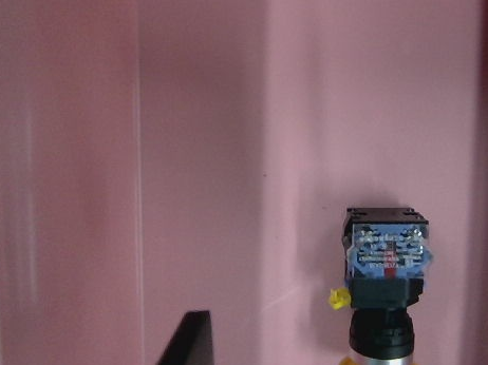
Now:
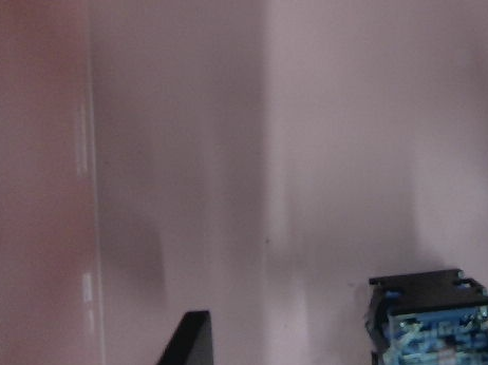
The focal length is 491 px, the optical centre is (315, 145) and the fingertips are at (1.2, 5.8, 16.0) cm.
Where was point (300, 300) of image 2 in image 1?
[290, 221]
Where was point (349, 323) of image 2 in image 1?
[330, 242]
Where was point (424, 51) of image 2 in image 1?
[382, 44]
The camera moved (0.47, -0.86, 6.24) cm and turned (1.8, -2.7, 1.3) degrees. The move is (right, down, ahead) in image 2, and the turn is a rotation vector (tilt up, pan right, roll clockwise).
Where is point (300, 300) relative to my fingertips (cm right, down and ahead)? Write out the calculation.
In image 1: (290, 221)
Lens distortion: small
With the camera's turn undone = (290, 221) rotated by (-1.8, 2.7, -1.3) degrees = (315, 237)
Shift in y = 237 - 300 = -63 px
Pixels from centre = 237 - 145 = 92 px
Depth = (focal length * move down - pixels from centre * move ahead) / shift = (491 * (-0.86) - 92 * 6.24) / (-63) = (-422.26 - 574.08) / (-63) = -996.34 / (-63) = 15.8 cm
Right of the camera = (x - centre x) * depth / focal length = (300 - 315) * 15.8 / 491 = -0.5 cm
Down from the camera = (y - centre y) * depth / focal length = (300 - 145) * 15.8 / 491 = 5.0 cm
From the fingertips = (right, down, depth) - fingertips = (-0.5, 5.0, 15.8) - (1.2, 5.8, 16.0) = (-1.7, -0.8, -0.2) cm
Between the fingers? yes
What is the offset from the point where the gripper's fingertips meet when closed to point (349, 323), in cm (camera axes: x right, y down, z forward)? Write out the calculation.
In image 1: (330, 242)
Lens distortion: small
With the camera's turn undone = (330, 242) rotated by (-1.8, 2.7, -1.3) degrees = (356, 258)
Shift in y = 258 - 323 = -65 px
Pixels from centre = 258 - 145 = 113 px
Depth = (focal length * move down - pixels from centre * move ahead) / shift = (491 * (-0.86) - 113 * 6.24) / (-65) = (-422.26 - 705.12) / (-65) = -1127.38 / (-65) = 17.3 cm
Right of the camera = (x - centre x) * depth / focal length = (349 - 315) * 17.3 / 491 = 1.2 cm
Down from the camera = (y - centre y) * depth / focal length = (323 - 145) * 17.3 / 491 = 6.3 cm
From the fingertips = (right, down, depth) - fingertips = (1.2, 6.3, 17.3) - (1.2, 5.8, 16.0) = (0.0, 0.5, 1.3) cm
Between the fingers? maybe
